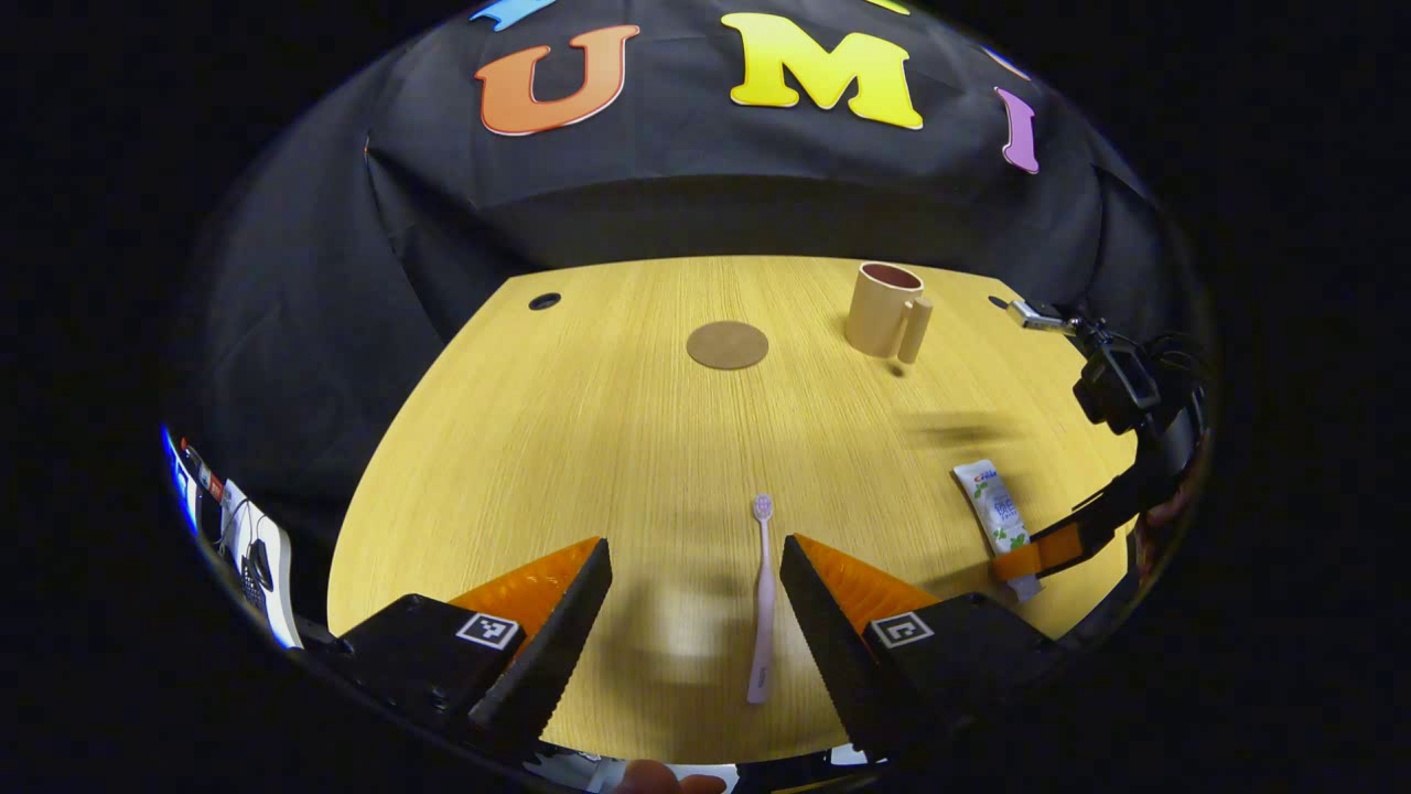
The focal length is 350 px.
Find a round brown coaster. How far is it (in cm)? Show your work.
Location: (728, 345)
Opposite edges: (686, 345), (768, 345)
Apparent span = 768 - 686 = 82 px
Physical span ≈ 9.8 cm
Distance = focal length × physical span / apparent span = 350 × 9.8 / 82 = 41.8 cm
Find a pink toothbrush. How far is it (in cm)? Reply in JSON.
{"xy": [764, 600], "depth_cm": 19.1}
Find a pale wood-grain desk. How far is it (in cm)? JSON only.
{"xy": [616, 440], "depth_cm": 30.4}
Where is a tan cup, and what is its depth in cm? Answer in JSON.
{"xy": [880, 311], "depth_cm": 34.4}
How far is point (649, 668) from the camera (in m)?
0.160
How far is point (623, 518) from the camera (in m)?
0.247
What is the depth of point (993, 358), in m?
0.387
